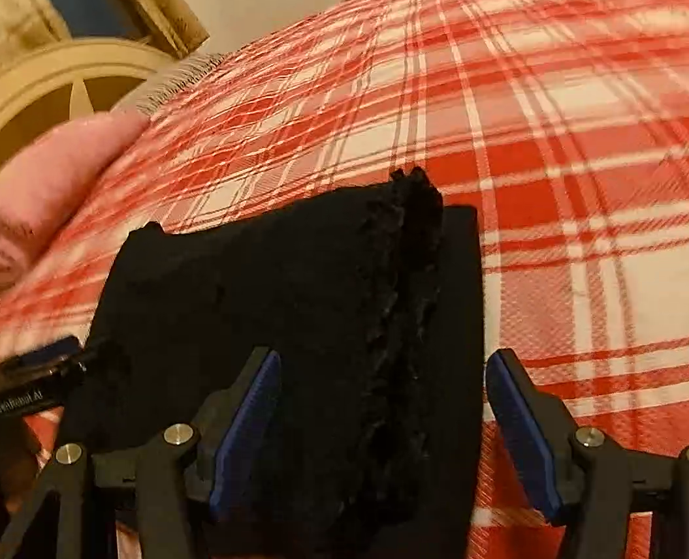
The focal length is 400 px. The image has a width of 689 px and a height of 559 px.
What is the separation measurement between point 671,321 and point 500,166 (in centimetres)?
13.6

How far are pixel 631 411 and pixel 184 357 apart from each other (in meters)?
0.211

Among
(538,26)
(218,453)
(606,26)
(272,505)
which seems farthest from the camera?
(538,26)

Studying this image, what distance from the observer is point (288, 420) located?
5.91 inches

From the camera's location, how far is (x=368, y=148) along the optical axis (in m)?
0.302

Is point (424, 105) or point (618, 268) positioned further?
point (424, 105)

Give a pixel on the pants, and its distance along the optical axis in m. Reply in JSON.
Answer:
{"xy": [312, 311], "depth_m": 0.171}

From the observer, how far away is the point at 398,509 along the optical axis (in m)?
0.125

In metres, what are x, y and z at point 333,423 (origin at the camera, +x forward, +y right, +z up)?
(0.142, -0.005, -0.053)

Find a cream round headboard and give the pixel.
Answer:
(18, 109)

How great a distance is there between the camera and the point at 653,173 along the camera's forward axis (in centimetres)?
15.9

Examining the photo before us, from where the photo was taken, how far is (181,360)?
20.5 centimetres

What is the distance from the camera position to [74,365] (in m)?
0.191

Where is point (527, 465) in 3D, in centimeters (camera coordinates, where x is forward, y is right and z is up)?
(7.8, 4.0, -4.3)

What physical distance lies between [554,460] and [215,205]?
37.3 cm

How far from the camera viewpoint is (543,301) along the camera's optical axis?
0.157 meters

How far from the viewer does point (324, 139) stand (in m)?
0.359

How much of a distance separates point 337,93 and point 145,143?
25.58 inches

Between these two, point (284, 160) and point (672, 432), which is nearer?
point (672, 432)
